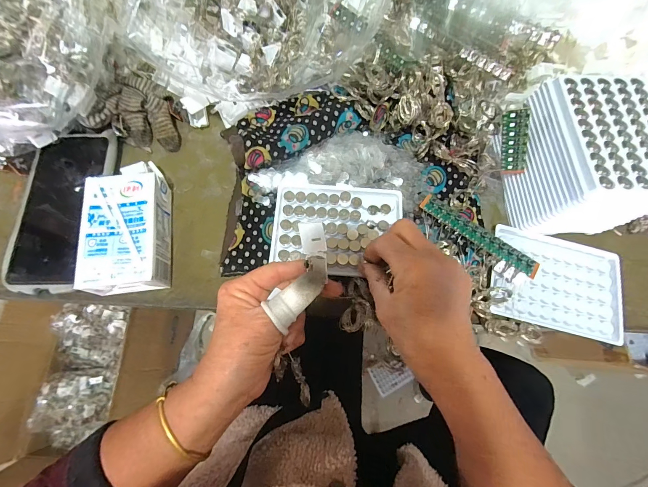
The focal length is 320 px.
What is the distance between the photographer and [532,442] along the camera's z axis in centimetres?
22.1

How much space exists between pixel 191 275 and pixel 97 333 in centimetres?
65.6

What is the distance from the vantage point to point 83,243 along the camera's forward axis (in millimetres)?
278

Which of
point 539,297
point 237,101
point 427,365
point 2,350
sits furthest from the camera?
point 2,350

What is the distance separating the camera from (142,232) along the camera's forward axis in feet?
0.939

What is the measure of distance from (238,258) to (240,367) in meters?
0.117

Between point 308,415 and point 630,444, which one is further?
point 630,444

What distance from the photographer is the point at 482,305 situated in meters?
0.289

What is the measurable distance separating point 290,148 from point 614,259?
0.356 meters

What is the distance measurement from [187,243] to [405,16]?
1.106 feet

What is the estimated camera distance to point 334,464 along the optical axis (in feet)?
1.041

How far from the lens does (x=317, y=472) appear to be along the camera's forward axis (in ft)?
1.028

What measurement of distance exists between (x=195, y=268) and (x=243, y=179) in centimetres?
10.6

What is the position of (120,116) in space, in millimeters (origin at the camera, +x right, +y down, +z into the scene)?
(-221, -138, 344)

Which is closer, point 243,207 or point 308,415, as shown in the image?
point 243,207

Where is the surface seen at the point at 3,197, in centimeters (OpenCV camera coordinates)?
(-33.7, -4.8, 33.2)

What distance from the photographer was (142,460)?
0.736ft

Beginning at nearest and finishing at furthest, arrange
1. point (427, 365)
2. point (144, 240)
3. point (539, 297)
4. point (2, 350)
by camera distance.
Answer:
point (427, 365) < point (144, 240) < point (539, 297) < point (2, 350)

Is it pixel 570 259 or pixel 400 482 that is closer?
pixel 400 482

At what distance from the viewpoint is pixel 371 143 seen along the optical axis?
354mm

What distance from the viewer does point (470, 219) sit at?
0.336 metres

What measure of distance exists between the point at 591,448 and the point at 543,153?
1082 millimetres

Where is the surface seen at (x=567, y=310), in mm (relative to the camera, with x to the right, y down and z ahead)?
(241, 66, 312)
